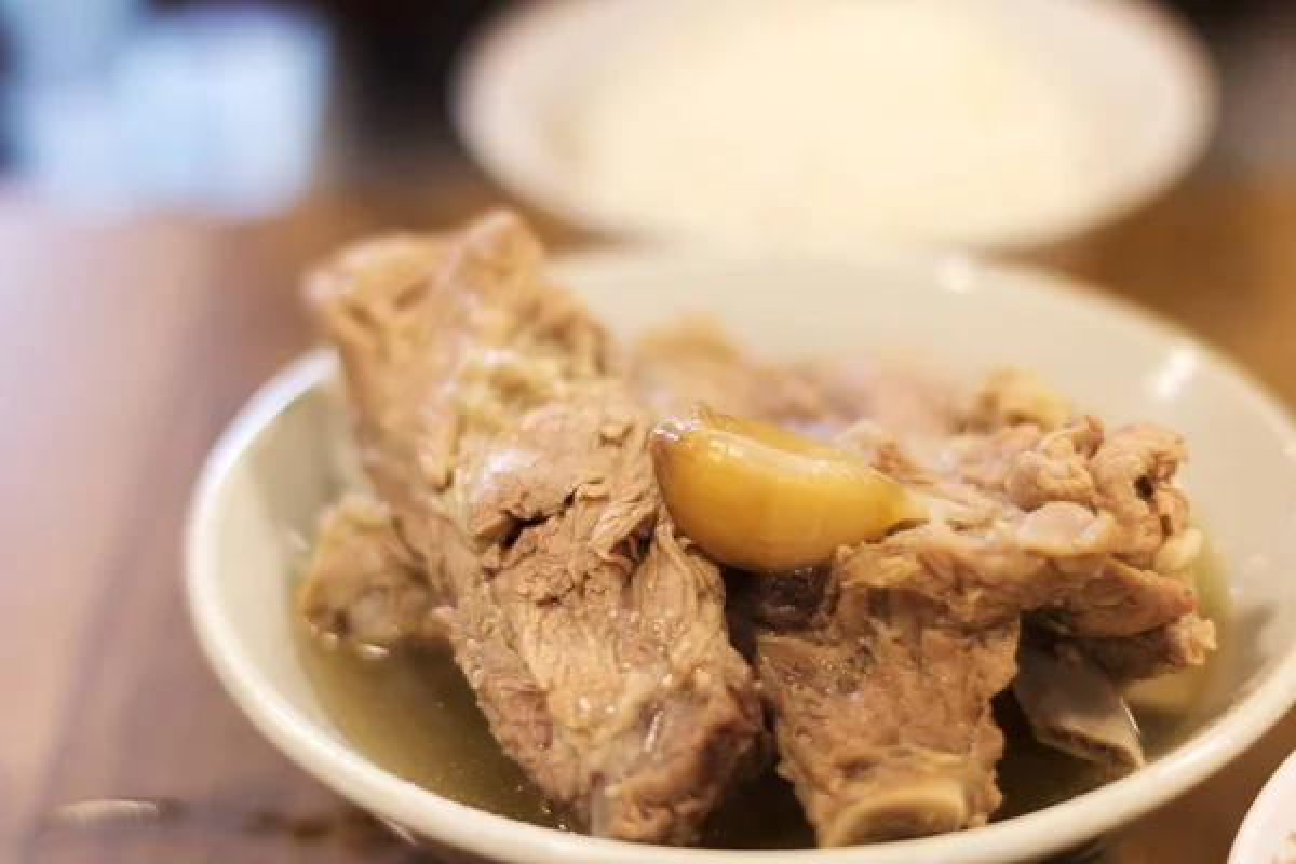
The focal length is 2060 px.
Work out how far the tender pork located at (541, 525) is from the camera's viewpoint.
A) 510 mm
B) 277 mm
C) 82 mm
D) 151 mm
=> B)
